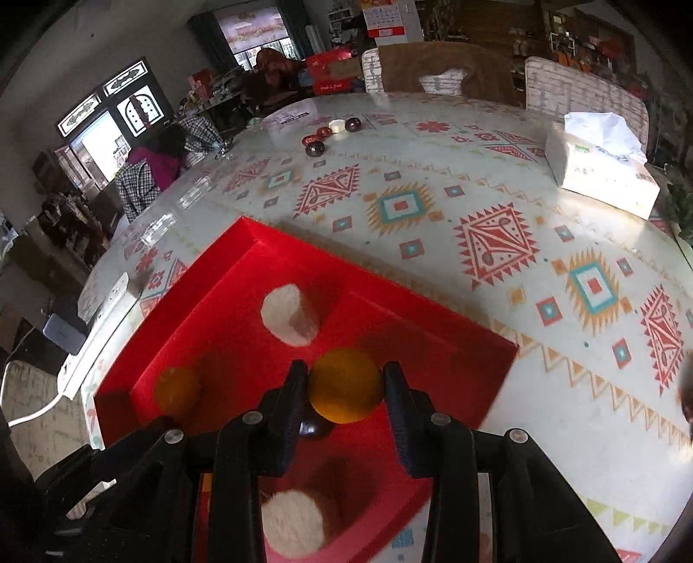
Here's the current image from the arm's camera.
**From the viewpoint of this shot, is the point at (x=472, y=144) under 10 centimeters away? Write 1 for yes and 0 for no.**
0

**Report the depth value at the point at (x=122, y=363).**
The depth is 16.9 centimeters.

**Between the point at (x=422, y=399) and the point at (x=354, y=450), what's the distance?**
Just about 5.7 centimeters.

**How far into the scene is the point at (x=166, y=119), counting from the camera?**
The depth is 298.9 centimeters.

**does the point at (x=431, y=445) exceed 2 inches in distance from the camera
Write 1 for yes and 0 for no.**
1

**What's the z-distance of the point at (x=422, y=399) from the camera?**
9.0 centimeters from the camera.

